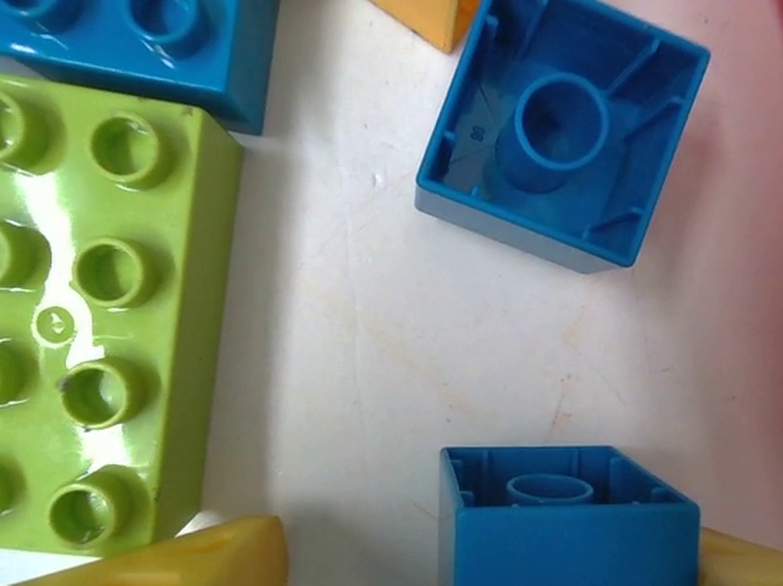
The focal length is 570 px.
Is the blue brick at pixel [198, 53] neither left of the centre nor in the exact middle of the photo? No.
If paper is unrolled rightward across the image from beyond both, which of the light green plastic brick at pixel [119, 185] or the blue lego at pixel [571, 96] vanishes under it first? The light green plastic brick.
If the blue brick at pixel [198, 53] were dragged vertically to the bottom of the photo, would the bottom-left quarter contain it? Yes.
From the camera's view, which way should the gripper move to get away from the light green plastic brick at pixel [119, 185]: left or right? Right.
